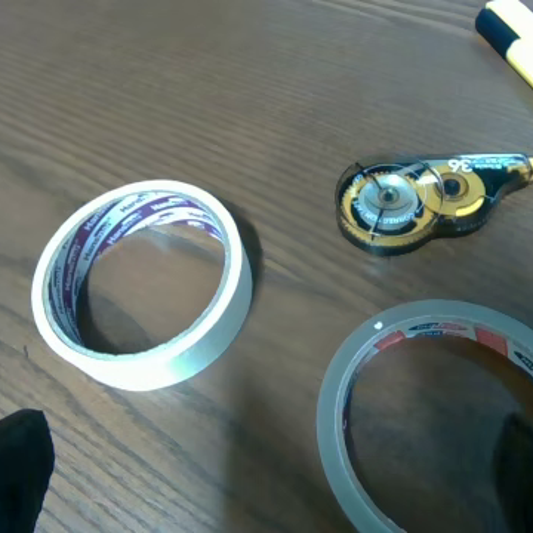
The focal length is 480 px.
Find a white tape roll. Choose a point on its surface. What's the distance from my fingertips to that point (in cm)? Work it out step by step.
Where the fingertips would meet: at (264, 437), depth ≈ 9.5 cm
White tape roll: at (157, 202), depth ≈ 22.7 cm
Ahead = object depth - fingertip depth = 22.7 - 9.5 = 13.2 cm
Right of the fingertips ≈ -5.1 cm
Down from the fingertips ≈ -6.4 cm
Distance = √(ahead² + right² + down²) = √(13.2² + (-5.1)² + (-6.4)²) = 15.5 cm
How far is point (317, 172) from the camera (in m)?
0.24
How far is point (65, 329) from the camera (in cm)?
19.9
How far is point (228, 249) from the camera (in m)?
0.20
